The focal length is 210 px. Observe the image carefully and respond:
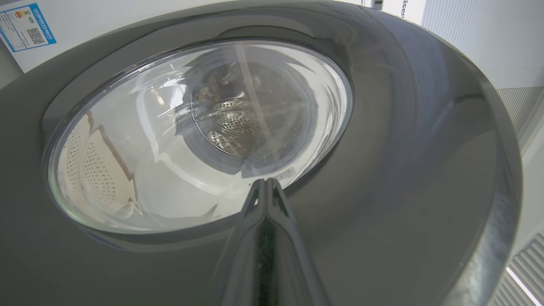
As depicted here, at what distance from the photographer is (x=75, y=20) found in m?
0.33

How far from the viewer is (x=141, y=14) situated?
1.056ft

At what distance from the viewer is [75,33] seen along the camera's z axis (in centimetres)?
33.8
